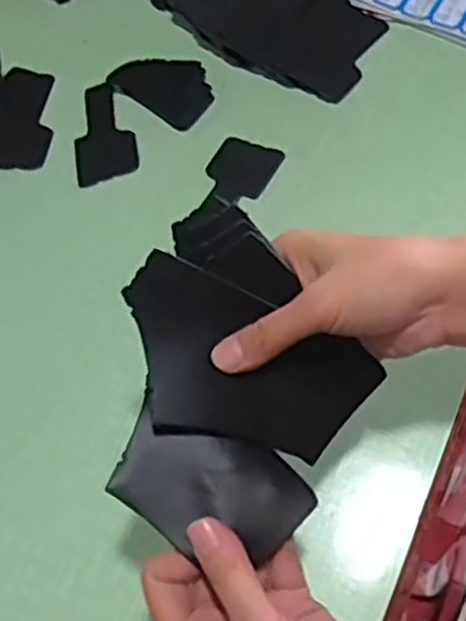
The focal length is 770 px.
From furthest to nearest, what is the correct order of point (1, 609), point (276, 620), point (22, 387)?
point (22, 387), point (1, 609), point (276, 620)

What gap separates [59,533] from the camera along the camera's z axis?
1.509 ft

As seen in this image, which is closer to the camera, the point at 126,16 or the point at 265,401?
the point at 265,401

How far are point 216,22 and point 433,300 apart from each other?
33.3cm

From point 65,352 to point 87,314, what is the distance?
28 millimetres

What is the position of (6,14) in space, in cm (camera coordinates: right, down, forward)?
(-17.9, -23.6, 62.3)

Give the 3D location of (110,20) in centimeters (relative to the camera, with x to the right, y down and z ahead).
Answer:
(-9.6, -22.9, 61.5)

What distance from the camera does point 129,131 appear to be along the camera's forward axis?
0.568 m

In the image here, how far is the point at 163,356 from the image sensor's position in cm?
36.5

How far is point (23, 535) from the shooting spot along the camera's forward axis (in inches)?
18.15

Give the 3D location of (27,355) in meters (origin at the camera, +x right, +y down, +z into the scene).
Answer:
(-0.130, 0.028, 0.498)

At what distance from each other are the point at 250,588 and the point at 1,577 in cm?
18.8

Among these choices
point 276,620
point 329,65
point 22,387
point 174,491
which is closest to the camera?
point 276,620

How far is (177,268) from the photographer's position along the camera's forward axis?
366 mm

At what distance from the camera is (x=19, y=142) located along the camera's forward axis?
575mm

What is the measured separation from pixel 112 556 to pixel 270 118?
31.7cm

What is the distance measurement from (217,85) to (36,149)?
141mm

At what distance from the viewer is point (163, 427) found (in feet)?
1.179

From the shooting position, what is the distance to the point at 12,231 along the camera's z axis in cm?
54.4

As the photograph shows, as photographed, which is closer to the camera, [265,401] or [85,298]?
[265,401]

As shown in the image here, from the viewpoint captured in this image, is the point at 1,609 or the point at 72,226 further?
the point at 72,226

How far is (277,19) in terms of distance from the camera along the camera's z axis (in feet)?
1.917

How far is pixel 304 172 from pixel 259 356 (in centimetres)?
21.7
